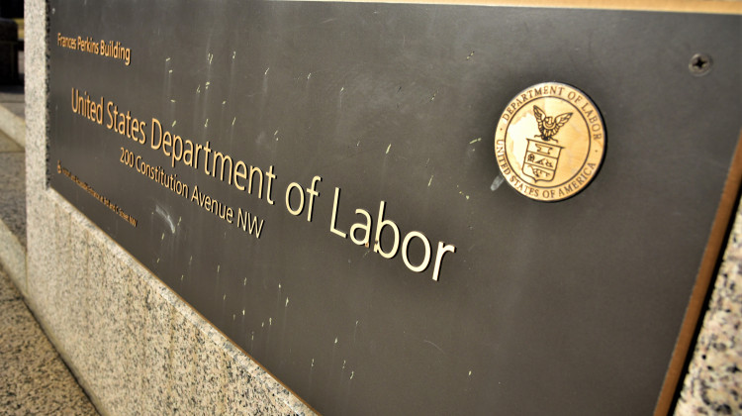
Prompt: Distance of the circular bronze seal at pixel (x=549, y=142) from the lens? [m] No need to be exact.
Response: 1.27 m.

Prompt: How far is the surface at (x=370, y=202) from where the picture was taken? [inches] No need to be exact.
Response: 64 in.

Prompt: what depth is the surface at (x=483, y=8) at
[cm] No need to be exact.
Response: 139 cm.

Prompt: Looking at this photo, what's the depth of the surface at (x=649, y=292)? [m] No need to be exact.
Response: 1.22 m.

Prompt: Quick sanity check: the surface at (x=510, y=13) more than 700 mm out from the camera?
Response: Yep.

